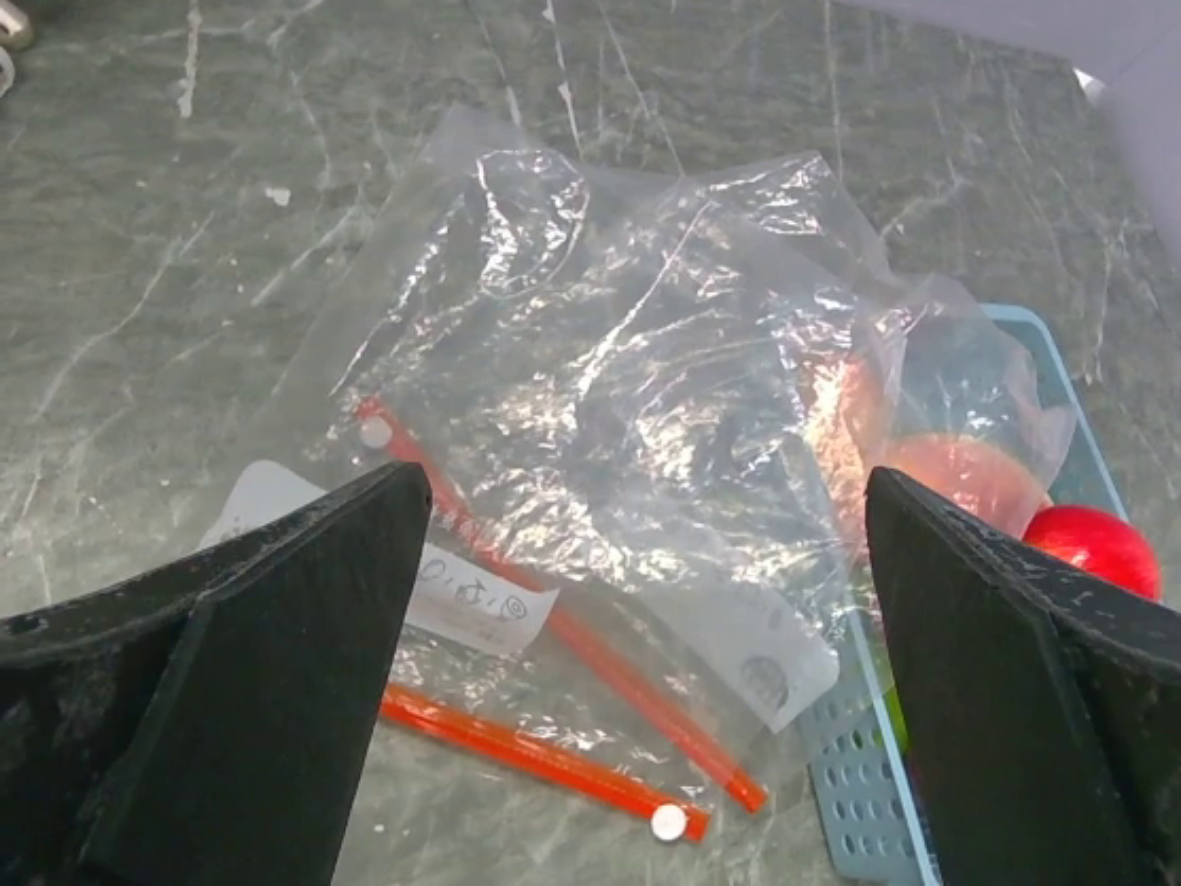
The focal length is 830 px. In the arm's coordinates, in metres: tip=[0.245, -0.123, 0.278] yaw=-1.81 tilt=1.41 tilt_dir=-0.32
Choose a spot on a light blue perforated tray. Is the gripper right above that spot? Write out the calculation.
Light blue perforated tray: at (874, 823)
Where the gripper would land: (429, 701)
Gap right in the image: about 0.192 m
Gap up in the image: about -0.046 m
Image right, in the arm's axes = (cos(yaw), sin(yaw)) = (cos(-1.81), sin(-1.81)) = (-0.237, -0.972)
Image up, in the arm's axes = (-sin(yaw), cos(yaw)) = (0.972, -0.237)
Move = gap right * image right + gap up * image up = 0.192 * (-0.237, -0.972) + (-0.046) * (0.972, -0.237) = (-0.090, -0.176) m
New position = tip + move = (0.245, -0.123) + (-0.090, -0.176) = (0.155, -0.299) m
Distance to move = sqrt((-0.090)^2 + (-0.176)^2) = 0.198 m
Lined up (within 0.02 m)? 0.198 >= 0.02, so no
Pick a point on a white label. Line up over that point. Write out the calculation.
White label: at (463, 605)
Where the gripper would land: (429, 701)
Gap right in the image: about 0.004 m
Gap up in the image: about 0.035 m
Image right, in the arm's axes = (cos(yaw), sin(yaw)) = (cos(-1.81), sin(-1.81)) = (-0.237, -0.972)
Image up, in the arm's axes = (-sin(yaw), cos(yaw)) = (0.972, -0.237)
Move = gap right * image right + gap up * image up = 0.004 * (-0.237, -0.972) + 0.035 * (0.972, -0.237) = (0.033, -0.012) m
New position = tip + move = (0.245, -0.123) + (0.033, -0.012) = (0.278, -0.135) m
Distance to move = sqrt(0.033^2 + (-0.012)^2) = 0.035 m
Lined up before moving (within 0.02 m)? 0.035 >= 0.02, so no
